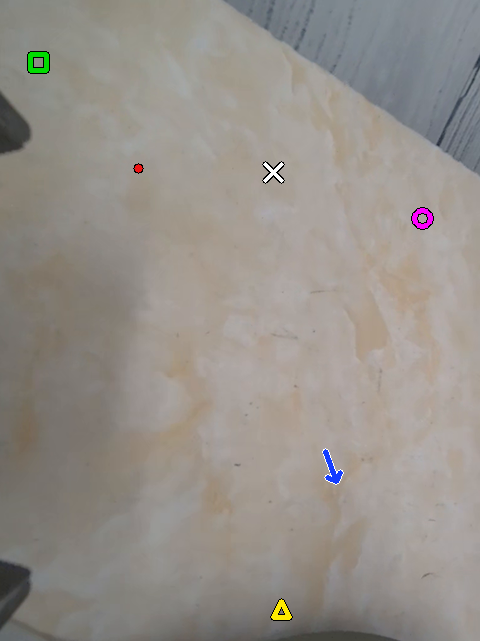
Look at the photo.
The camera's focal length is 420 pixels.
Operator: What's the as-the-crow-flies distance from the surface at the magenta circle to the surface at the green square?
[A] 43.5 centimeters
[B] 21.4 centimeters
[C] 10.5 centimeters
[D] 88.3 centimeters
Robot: [B]
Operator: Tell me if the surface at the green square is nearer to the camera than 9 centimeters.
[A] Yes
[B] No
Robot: [B]
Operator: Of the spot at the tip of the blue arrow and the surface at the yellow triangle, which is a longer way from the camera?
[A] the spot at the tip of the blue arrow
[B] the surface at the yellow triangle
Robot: [A]
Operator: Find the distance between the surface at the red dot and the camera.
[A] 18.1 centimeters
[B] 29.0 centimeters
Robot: [A]
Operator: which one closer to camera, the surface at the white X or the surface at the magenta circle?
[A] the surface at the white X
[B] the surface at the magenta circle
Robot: [A]
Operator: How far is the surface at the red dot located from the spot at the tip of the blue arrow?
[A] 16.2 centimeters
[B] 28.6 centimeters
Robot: [A]
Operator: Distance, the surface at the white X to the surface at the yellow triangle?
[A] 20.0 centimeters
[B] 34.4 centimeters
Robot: [A]
